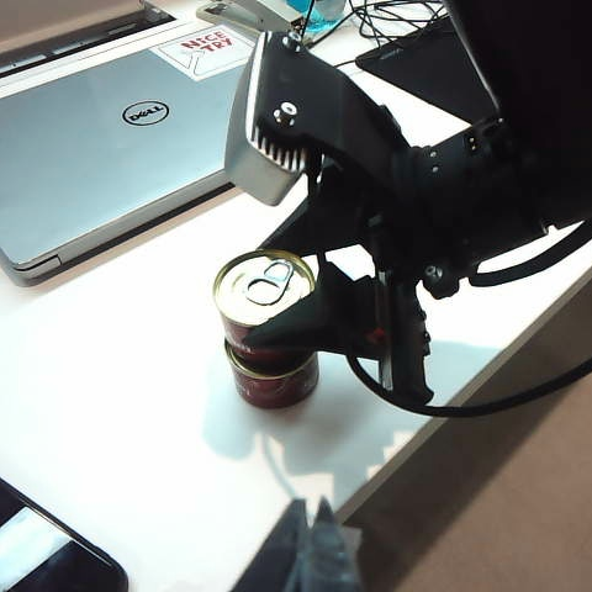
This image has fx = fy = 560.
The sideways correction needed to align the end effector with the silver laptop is 224 mm left.
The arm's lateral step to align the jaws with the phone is 158 mm left.
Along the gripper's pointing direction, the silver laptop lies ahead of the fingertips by 383 mm.
